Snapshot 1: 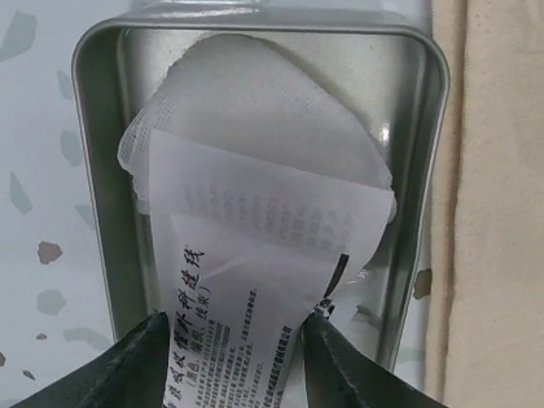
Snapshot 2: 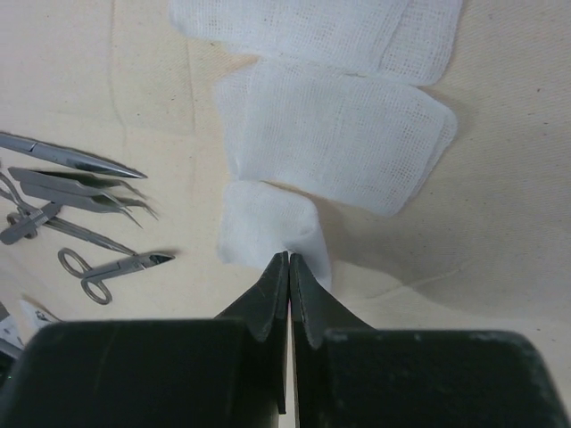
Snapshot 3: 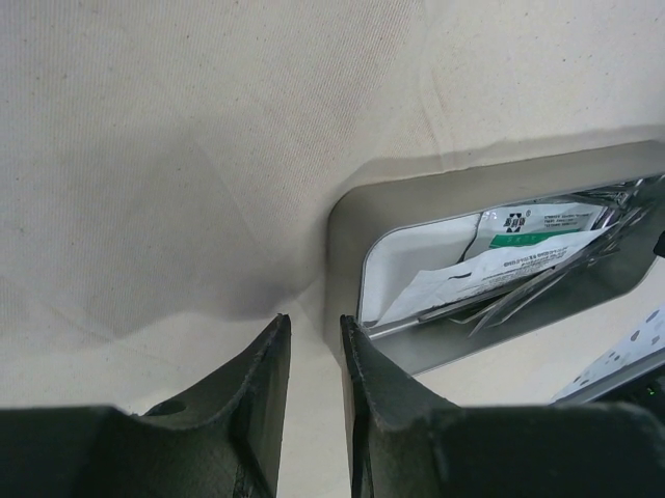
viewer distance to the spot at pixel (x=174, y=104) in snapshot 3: 4 in
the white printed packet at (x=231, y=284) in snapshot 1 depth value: 5 in
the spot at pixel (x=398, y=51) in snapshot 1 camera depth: 5 in
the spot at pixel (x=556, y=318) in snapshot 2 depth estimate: 5 in
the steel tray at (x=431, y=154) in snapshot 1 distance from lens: 5 in
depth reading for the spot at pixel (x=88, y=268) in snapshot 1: 7 in
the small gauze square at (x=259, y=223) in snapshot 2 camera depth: 6 in
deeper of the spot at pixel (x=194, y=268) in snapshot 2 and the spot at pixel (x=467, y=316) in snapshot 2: the spot at pixel (x=194, y=268) in snapshot 2
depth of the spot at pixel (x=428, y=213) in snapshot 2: 5 in
